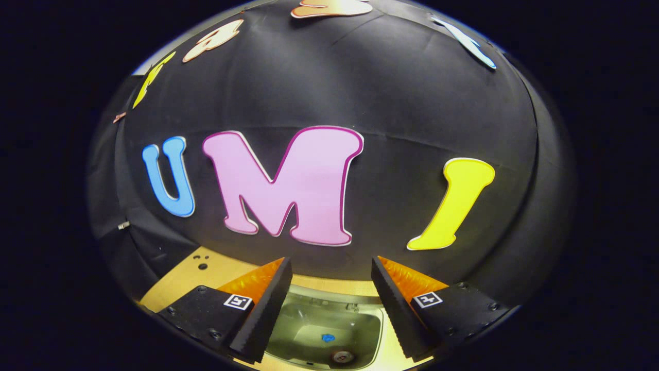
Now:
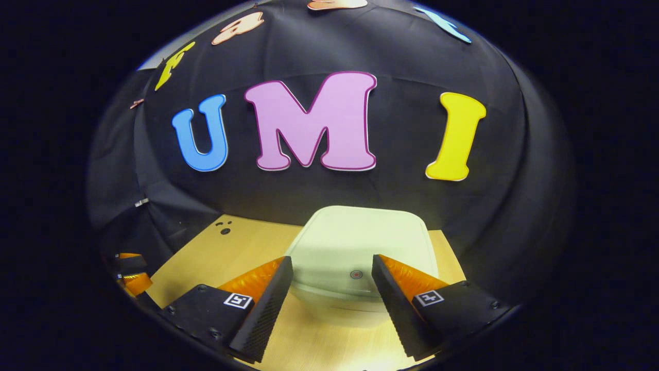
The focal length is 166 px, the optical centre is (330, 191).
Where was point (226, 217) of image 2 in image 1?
[203, 250]
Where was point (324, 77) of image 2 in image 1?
[293, 133]
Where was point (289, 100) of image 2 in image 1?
[251, 162]
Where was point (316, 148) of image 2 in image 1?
[285, 221]
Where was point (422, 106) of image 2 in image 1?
[420, 177]
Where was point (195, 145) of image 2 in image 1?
[164, 186]
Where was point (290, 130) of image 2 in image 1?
[254, 198]
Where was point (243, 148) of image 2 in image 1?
[212, 200]
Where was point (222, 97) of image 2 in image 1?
[183, 141]
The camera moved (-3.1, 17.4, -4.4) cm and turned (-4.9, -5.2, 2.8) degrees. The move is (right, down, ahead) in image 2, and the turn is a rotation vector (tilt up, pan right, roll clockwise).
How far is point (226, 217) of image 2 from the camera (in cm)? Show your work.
Same point in image 1: (203, 250)
Lens distortion: too large to triangulate
Depth: about 76.8 cm
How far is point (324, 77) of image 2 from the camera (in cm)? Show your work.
Same point in image 1: (293, 133)
Lens distortion: too large to triangulate
Depth: about 30.3 cm
